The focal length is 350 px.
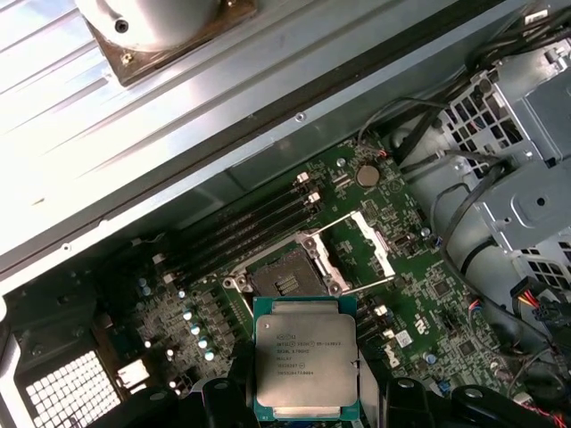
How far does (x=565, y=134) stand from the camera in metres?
0.246

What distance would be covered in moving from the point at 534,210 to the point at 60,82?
43.2 cm

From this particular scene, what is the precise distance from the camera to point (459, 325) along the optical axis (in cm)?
31.9

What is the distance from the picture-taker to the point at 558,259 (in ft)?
0.935

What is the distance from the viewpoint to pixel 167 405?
94 millimetres

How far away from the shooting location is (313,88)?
18.2 centimetres

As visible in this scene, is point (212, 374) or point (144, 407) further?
point (212, 374)

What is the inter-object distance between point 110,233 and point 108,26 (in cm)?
24.3

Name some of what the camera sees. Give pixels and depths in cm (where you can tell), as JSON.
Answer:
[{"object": "memory sticks", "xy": [250, 227], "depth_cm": 32.7}, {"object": "cpu cover", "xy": [379, 253]}]

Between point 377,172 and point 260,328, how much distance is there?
220 mm

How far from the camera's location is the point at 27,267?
179mm

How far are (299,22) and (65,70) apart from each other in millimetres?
237

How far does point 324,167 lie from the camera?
33.0cm

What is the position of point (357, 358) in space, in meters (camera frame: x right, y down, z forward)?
(0.029, 0.057, 0.144)

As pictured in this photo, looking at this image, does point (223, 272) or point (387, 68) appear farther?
point (223, 272)

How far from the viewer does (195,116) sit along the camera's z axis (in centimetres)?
34.4

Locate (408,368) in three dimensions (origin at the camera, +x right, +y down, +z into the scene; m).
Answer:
(0.111, 0.136, 0.318)
